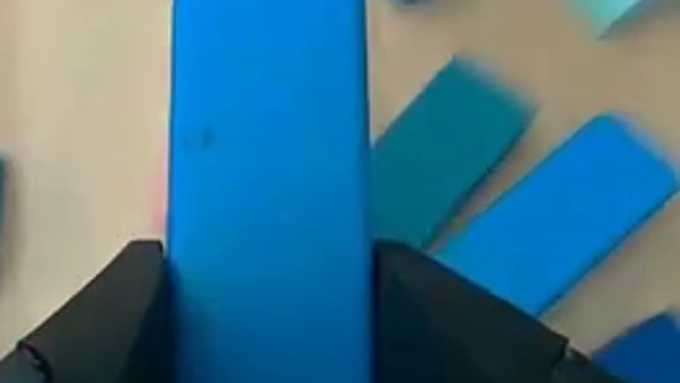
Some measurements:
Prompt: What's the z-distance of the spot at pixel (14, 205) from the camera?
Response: The spot at pixel (14, 205) lies at roughly 210 mm from the camera.

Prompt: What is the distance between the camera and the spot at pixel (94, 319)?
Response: The distance from the camera to the spot at pixel (94, 319) is 79 mm.

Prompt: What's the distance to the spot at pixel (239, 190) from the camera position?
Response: From the viewpoint of this photo, the spot at pixel (239, 190) is 100 mm away.

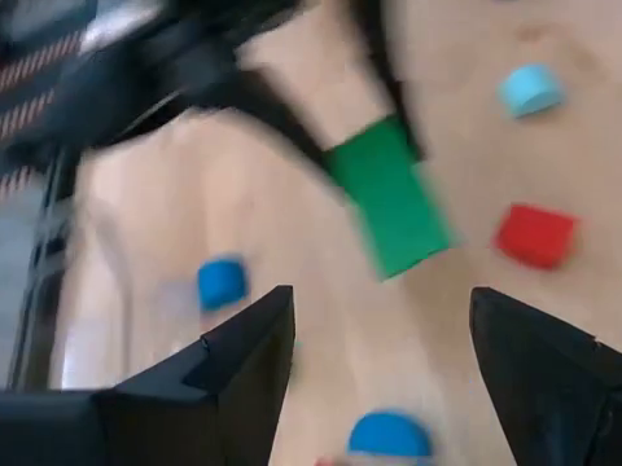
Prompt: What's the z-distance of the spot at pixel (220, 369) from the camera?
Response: The spot at pixel (220, 369) lies at roughly 64 mm from the camera.

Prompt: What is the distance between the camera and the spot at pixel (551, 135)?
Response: The distance from the camera to the spot at pixel (551, 135) is 273 mm.

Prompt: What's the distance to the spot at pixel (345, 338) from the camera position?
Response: From the viewpoint of this photo, the spot at pixel (345, 338) is 269 mm away.

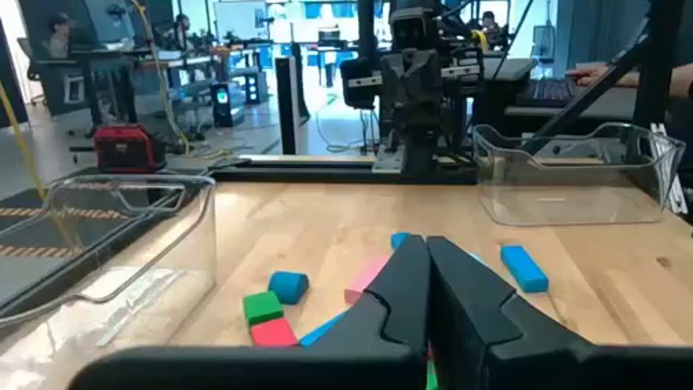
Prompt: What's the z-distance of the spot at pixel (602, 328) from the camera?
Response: The spot at pixel (602, 328) lies at roughly 371 mm from the camera.

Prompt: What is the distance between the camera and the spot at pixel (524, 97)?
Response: The distance from the camera to the spot at pixel (524, 97) is 1099 mm.

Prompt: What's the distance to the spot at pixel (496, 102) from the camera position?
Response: From the viewpoint of this photo, the spot at pixel (496, 102) is 1083 mm away.

